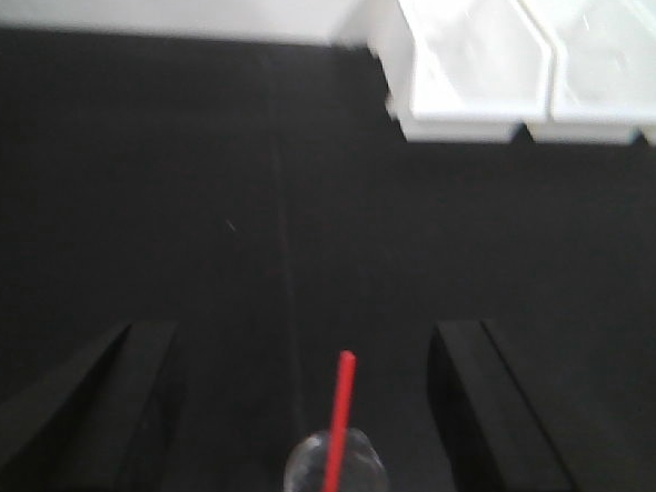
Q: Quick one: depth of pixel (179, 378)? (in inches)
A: About 4.4 in
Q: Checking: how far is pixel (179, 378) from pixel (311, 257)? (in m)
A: About 0.399 m
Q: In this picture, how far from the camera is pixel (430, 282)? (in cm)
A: About 51.1 cm
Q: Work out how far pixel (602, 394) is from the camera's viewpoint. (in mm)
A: About 467 mm
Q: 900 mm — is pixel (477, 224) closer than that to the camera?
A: Yep
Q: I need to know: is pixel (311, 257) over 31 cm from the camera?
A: Yep
